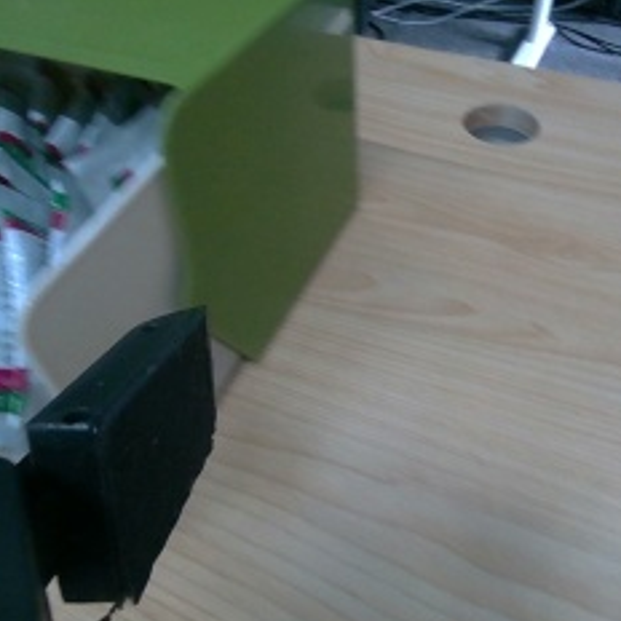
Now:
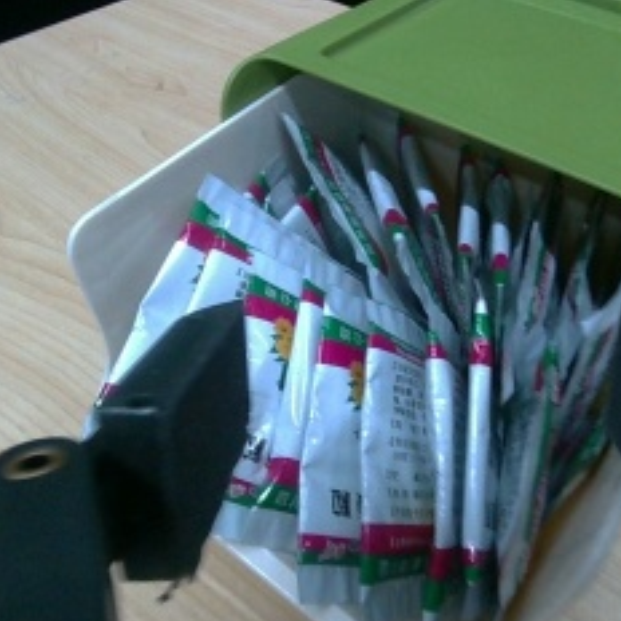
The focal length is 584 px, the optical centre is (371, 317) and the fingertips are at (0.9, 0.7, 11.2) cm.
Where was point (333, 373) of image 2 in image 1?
out of view
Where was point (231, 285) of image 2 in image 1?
out of view
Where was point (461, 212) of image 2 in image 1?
[56, 123]
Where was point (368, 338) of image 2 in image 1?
out of view
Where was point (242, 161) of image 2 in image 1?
out of view
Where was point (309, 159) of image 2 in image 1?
out of view
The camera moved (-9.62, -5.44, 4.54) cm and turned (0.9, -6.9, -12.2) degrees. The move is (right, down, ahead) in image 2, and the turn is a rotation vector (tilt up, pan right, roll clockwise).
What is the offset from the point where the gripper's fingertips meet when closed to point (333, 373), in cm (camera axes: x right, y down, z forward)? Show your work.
Same point in image 1: out of view, so can't triangulate
Depth ≈ 15.9 cm
Right of the camera = (x - centre x) × depth / focal length = (333 - 371) × 15.9 / 584 = -1.0 cm
Down from the camera = (y - centre y) × depth / focal length = (373 - 317) × 15.9 / 584 = 1.5 cm
Offset = (right, down, depth) - fingertips = (-1.0, 1.5, 15.9) - (0.9, 0.7, 11.2) = (-1.9, 0.8, 4.7) cm
Is that point where the fingertips would close? no
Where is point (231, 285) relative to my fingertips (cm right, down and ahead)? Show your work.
Same point in image 1: out of view, so can't triangulate
Depth ≈ 16.5 cm
Right of the camera = (x - centre x) × depth / focal length = (231 - 371) × 16.5 / 584 = -4.0 cm
Down from the camera = (y - centre y) × depth / focal length = (285 - 317) × 16.5 / 584 = -0.9 cm
Offset = (right, down, depth) - fingertips = (-4.0, -0.9, 16.5) - (0.9, 0.7, 11.2) = (-4.9, -1.6, 5.3) cm
Is that point where the fingertips would close? no
